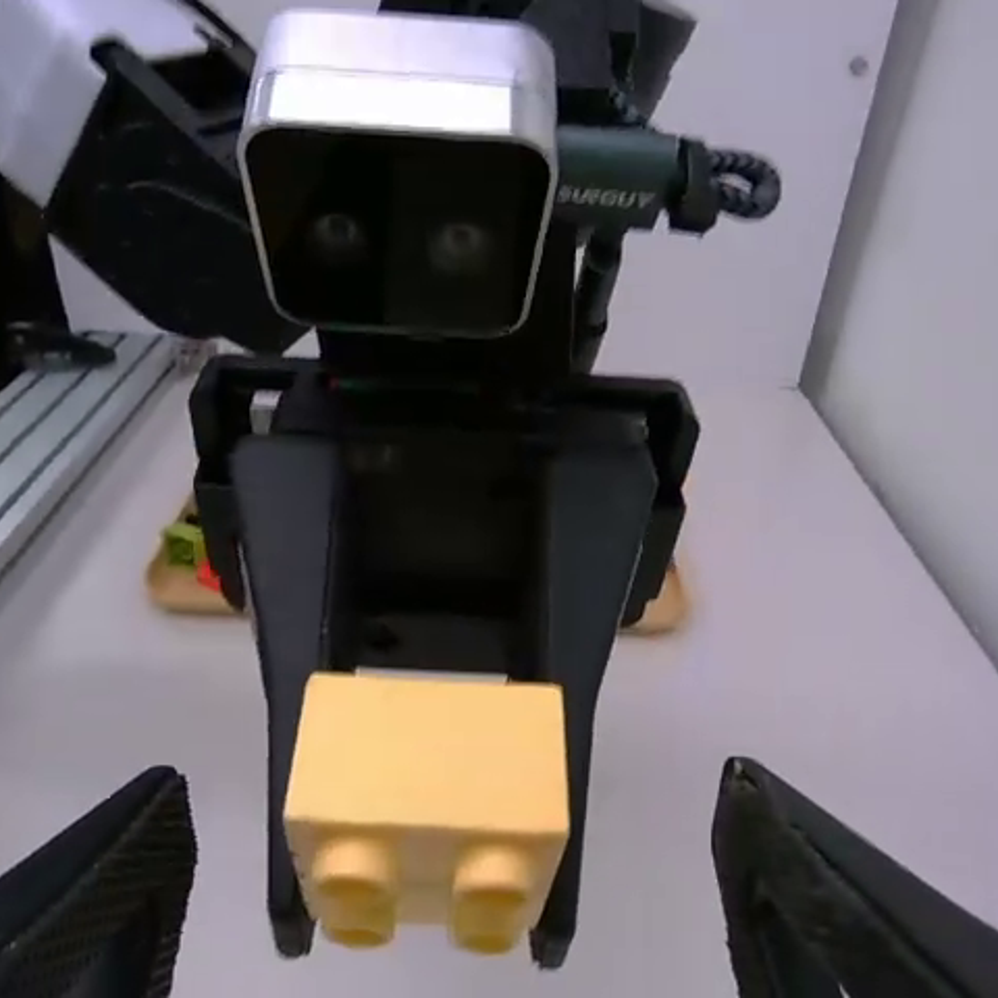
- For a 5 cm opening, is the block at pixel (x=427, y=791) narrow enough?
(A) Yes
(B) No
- (A)
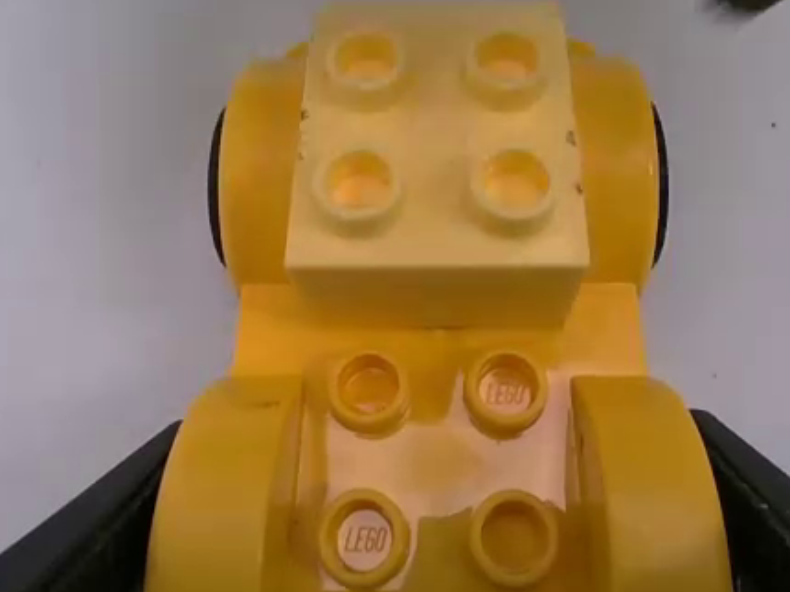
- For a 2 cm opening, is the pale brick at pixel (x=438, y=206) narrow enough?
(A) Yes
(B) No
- (B)
